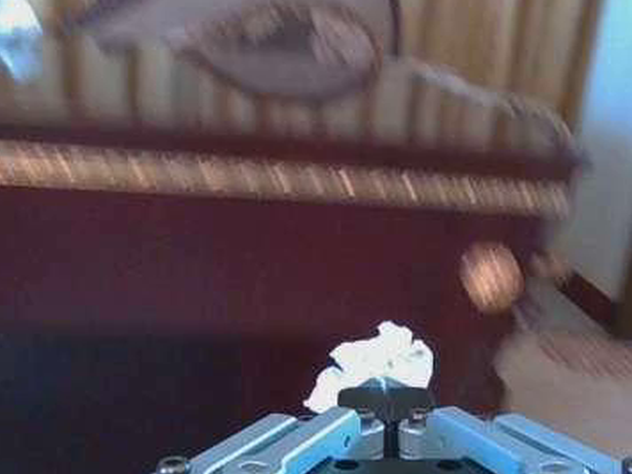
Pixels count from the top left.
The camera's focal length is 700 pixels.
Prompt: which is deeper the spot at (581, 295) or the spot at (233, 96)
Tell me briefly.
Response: The spot at (581, 295), I'd say.

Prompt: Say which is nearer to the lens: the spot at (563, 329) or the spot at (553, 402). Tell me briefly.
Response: Should be the spot at (553, 402).

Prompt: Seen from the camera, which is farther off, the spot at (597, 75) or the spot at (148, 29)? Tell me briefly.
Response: The spot at (597, 75).

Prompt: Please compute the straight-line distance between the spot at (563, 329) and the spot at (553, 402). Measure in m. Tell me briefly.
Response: Close to 0.45 m.

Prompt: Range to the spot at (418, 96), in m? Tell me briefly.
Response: 0.67 m or so.

